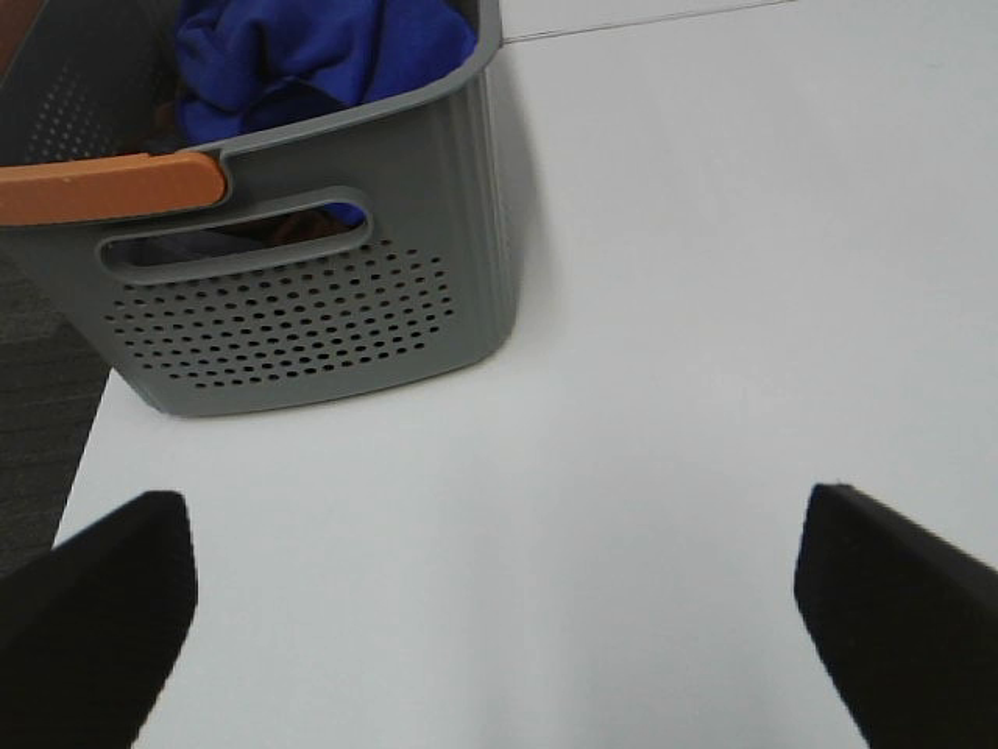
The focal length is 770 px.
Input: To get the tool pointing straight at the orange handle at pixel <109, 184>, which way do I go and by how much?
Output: Left by 14.7 cm and up by 2.2 cm.
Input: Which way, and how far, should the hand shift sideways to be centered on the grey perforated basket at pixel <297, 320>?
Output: Left by 9.6 cm.
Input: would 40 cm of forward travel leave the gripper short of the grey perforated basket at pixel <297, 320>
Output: No.
